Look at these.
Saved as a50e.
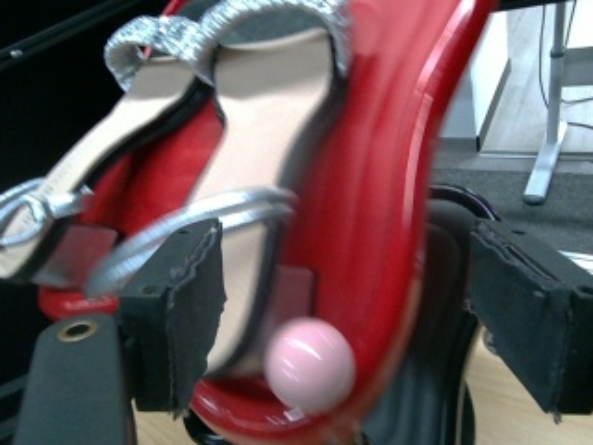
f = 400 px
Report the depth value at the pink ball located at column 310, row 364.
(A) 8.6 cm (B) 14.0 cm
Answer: B
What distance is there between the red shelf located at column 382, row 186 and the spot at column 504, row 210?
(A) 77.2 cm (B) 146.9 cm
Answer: B
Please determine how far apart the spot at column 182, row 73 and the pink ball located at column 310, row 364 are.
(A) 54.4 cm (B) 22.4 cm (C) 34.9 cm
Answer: B
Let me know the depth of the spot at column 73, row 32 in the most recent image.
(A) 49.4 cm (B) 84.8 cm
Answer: B
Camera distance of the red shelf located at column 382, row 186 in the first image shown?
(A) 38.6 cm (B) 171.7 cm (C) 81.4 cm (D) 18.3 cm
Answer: D
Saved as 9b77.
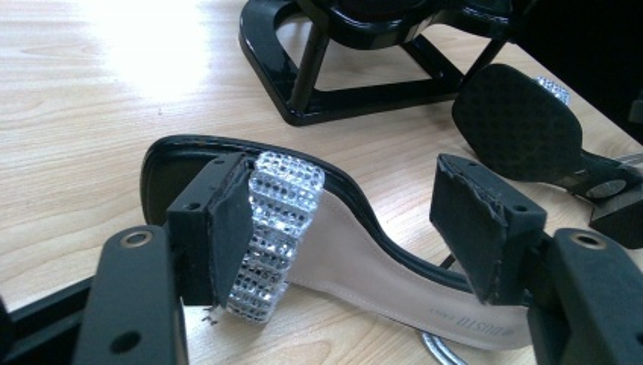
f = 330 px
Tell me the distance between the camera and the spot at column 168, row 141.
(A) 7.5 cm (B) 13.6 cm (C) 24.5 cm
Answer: B
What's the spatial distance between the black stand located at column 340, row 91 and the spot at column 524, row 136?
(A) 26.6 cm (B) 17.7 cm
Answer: B
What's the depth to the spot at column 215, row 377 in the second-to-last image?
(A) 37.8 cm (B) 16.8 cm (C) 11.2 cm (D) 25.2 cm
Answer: B
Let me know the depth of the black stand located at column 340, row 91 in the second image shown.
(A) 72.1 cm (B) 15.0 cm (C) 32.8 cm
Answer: C
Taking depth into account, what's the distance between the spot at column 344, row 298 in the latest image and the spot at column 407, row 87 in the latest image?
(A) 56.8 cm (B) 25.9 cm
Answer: B
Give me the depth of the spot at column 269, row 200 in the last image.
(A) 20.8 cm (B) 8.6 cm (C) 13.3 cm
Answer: C
